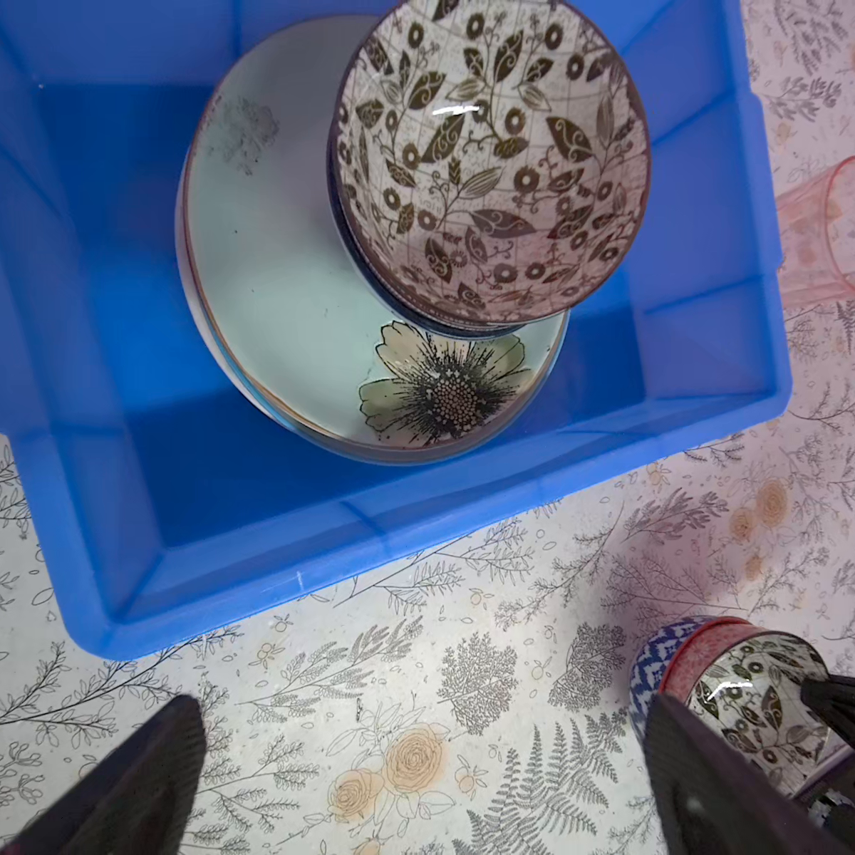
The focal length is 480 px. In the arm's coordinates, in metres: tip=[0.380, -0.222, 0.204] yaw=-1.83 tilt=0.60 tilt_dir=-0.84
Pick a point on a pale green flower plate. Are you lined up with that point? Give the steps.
Pale green flower plate: pixel (392, 393)
Spot straight below the gripper: (301, 552)
Offset right in the picture ≈ 0.041 m
Offset up in the picture ≈ 0.082 m
Picture right, in the arm's axes = (cos(yaw), sin(yaw)) = (cos(-1.83), sin(-1.83)) = (-0.256, -0.967)
Picture up, in the arm's axes = (-sin(yaw), cos(yaw)) = (0.967, -0.256)
Move = offset right · picture right + offset up · picture up = 0.041 · (-0.256, -0.967) + 0.082 · (0.967, -0.256) = (0.069, -0.061) m
New position = tip + move = (0.380, -0.222) + (0.069, -0.061) = (0.449, -0.283) m
Length of the move = √(0.069² + (-0.061)²) = 0.092 m
Lined up (within 0.02 m)? 0.092 ≥ 0.02, so no
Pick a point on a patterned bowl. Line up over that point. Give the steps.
Patterned bowl: pixel (487, 137)
Spot straight below the gripper: (301, 552)
Offset right in the picture ≈ 0.068 m
Offset up in the picture ≈ 0.185 m
Picture right, in the arm's axes = (cos(yaw), sin(yaw)) = (cos(-1.83), sin(-1.83)) = (-0.256, -0.967)
Picture up, in the arm's axes = (-sin(yaw), cos(yaw)) = (0.967, -0.256)
Move = offset right · picture right + offset up · picture up = 0.068 · (-0.256, -0.967) + 0.185 · (0.967, -0.256) = (0.161, -0.113) m
New position = tip + move = (0.380, -0.222) + (0.161, -0.113) = (0.541, -0.335) m
Length of the move = √(0.161² + (-0.113)²) = 0.197 m
Lined up before moving (within 0.02 m)? 0.197 ≥ 0.02, so no
